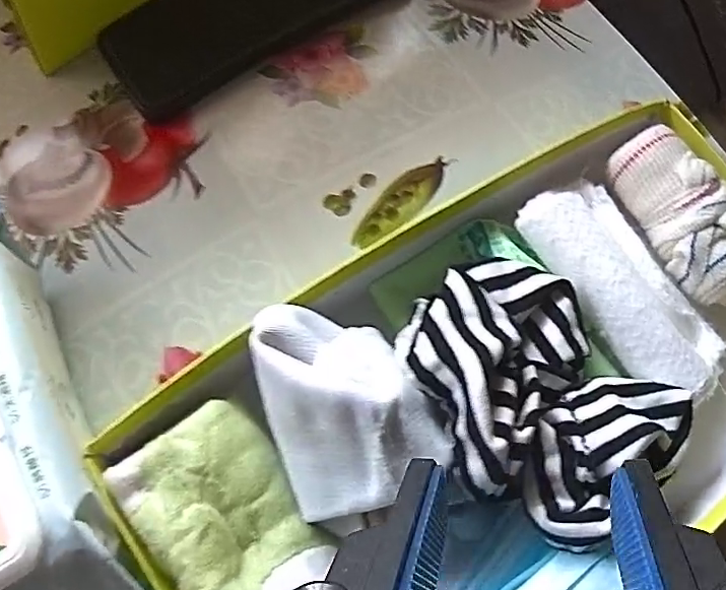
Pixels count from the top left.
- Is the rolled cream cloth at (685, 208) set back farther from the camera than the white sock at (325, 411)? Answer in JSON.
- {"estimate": true}
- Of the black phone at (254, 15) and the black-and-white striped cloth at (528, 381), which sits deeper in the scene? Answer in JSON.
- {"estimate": "black phone"}
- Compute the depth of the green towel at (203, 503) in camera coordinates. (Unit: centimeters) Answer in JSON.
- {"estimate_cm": 18.6}
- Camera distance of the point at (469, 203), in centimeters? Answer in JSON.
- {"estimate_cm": 23.3}
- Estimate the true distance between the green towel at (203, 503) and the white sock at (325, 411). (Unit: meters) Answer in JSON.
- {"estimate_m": 0.053}
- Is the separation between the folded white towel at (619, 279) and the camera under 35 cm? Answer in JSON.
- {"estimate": true}
